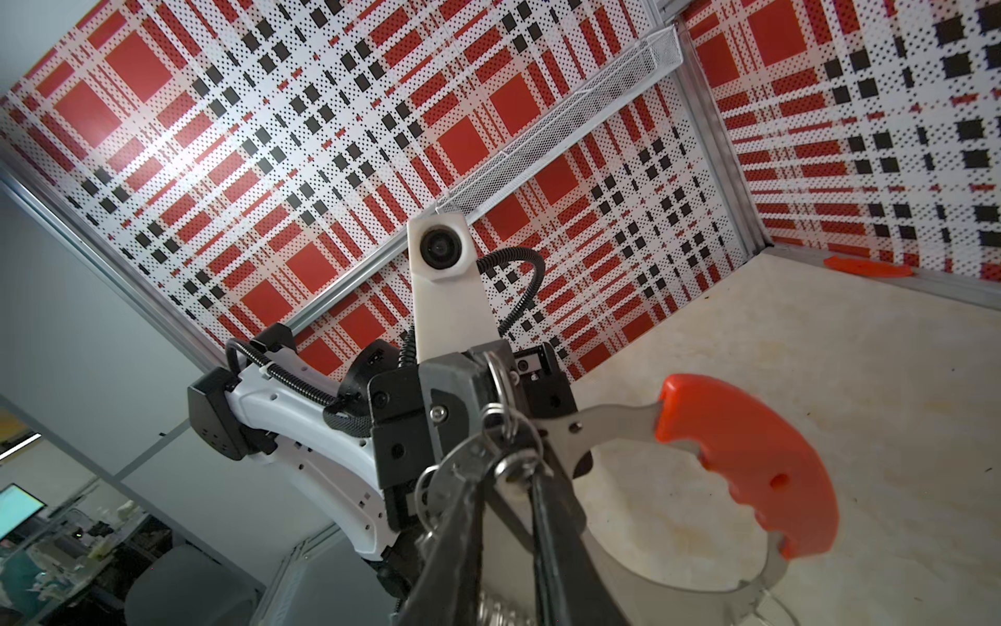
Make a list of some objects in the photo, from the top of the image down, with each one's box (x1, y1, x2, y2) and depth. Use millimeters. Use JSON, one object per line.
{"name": "orange plastic object", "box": [824, 257, 913, 278], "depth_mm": 534}
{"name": "gray chair", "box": [124, 545, 257, 626], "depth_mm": 1020}

